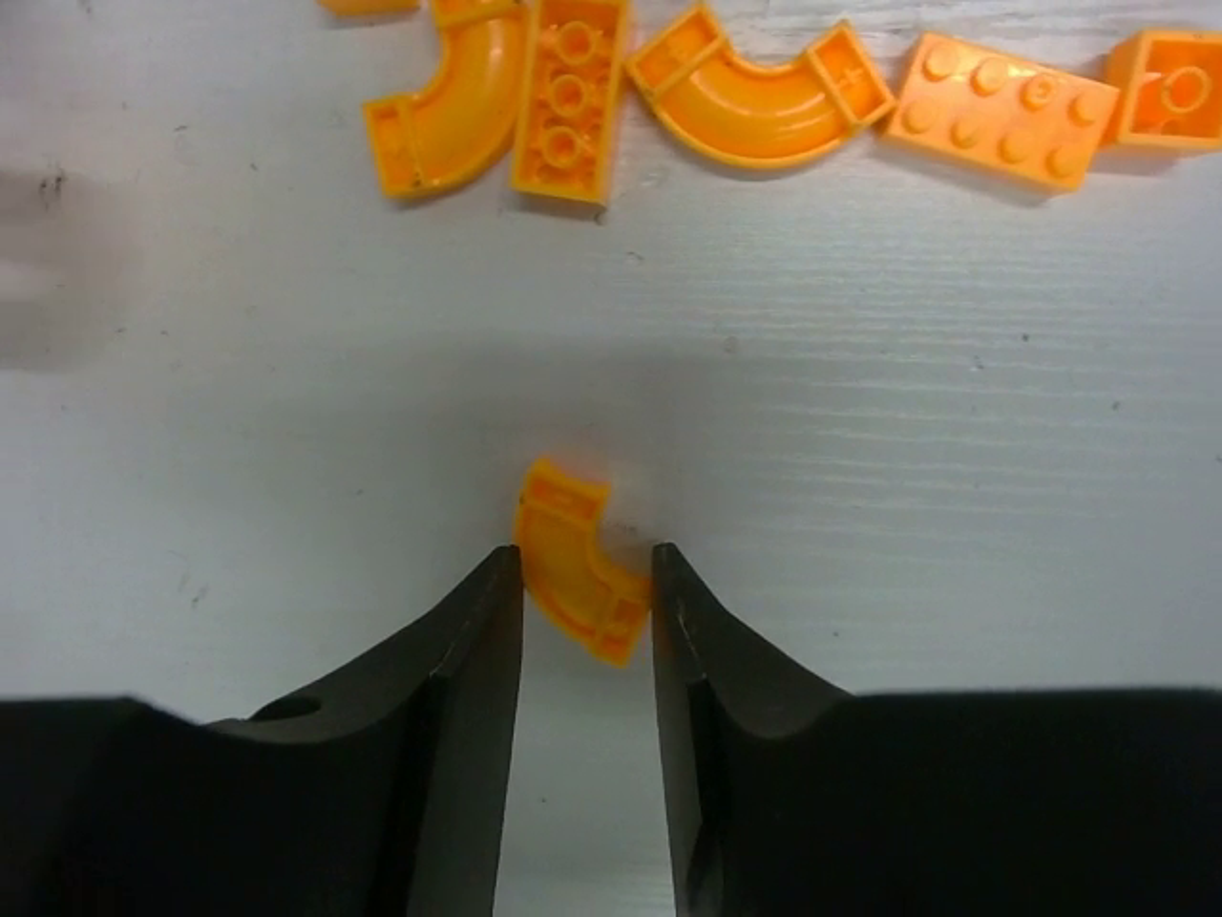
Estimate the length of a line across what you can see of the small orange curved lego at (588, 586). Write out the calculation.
Physical size ≈ 4.5 cm
Endpoints: (537, 463), (621, 664)
Size in the image = √((621 − 537)² + (664 − 463)²) = 218 px
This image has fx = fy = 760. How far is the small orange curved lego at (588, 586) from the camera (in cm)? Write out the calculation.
Depth = focal length × physical size ÷ size in the image = 760 × 4.5 ÷ 218 = 15.7 cm
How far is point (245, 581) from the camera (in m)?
0.167
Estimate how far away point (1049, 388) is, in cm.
13.7
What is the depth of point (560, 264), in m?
0.141
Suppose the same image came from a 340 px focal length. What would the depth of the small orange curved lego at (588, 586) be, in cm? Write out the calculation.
Depth = focal length × physical size ÷ size in the image = 340 × 4.5 ÷ 218 = 7.0 cm
